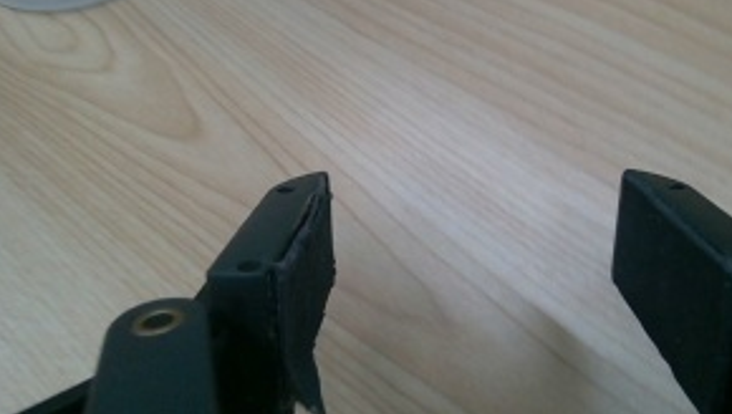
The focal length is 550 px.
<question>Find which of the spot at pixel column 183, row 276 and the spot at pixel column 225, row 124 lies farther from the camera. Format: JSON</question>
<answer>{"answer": "spot at pixel column 225, row 124"}</answer>
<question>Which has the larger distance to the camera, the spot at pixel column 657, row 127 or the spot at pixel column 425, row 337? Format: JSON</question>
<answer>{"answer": "spot at pixel column 657, row 127"}</answer>
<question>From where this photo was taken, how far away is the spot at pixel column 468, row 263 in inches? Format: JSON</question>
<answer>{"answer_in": 5.1}</answer>
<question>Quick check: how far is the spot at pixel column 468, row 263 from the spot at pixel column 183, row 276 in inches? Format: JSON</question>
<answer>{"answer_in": 2.6}</answer>
